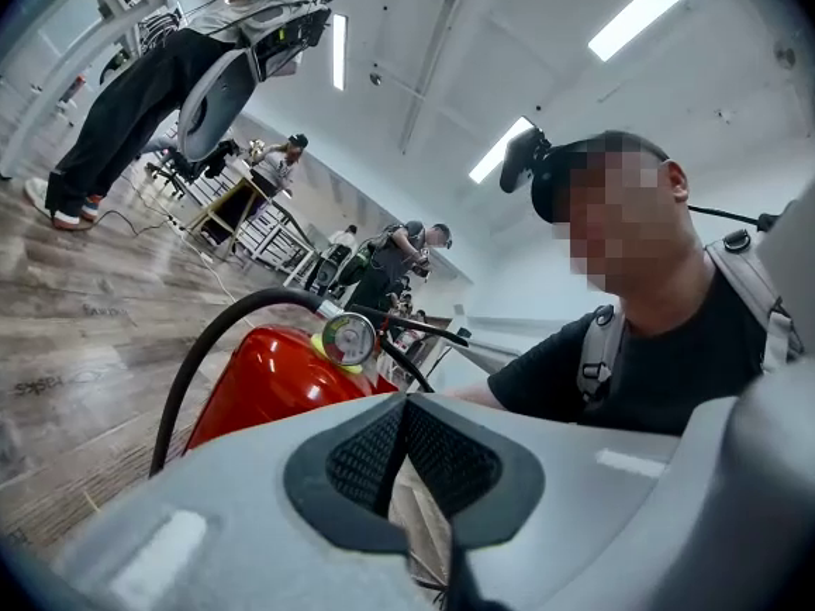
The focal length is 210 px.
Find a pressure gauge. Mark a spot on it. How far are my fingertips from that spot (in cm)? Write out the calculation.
Where the fingertips would meet: at (418, 387), depth ≈ 11.0 cm
Pressure gauge: at (348, 337), depth ≈ 14.3 cm
Ahead = object depth - fingertip depth = 14.3 - 11.0 = 3.3 cm
Right of the fingertips ≈ -4.6 cm
Down from the fingertips ≈ -2.0 cm
Total distance = √(ahead² + right² + down²) = √(3.3² + (-4.6)² + (-2.0)²) = 6.0 cm
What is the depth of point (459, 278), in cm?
407.4
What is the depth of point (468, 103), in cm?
221.5
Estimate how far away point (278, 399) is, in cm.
10.5
